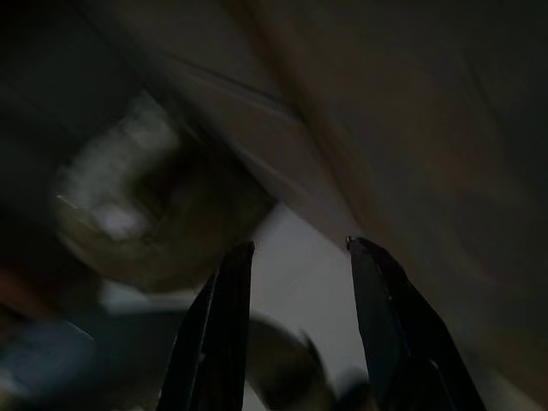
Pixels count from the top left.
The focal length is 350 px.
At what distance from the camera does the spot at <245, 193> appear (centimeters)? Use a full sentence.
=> The spot at <245, 193> has a depth from the camera of 91.5 cm.
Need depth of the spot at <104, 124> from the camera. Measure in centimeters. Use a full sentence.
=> The estimated depth of the spot at <104, 124> from the camera is 117.8 cm.
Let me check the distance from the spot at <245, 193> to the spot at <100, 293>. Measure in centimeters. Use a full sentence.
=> The actual distance between the spot at <245, 193> and the spot at <100, 293> is close to 45.0 cm.
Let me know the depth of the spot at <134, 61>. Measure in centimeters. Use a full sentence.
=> The camera sees the spot at <134, 61> at a depth of 83.5 cm.
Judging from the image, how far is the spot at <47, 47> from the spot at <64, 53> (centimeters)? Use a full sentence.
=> The distance of the spot at <47, 47> from the spot at <64, 53> is about 4.3 cm.
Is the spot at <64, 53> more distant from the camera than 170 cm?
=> No.
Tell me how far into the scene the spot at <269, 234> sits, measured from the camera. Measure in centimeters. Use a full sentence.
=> Measured from the camera, the spot at <269, 234> is 92.7 cm away.
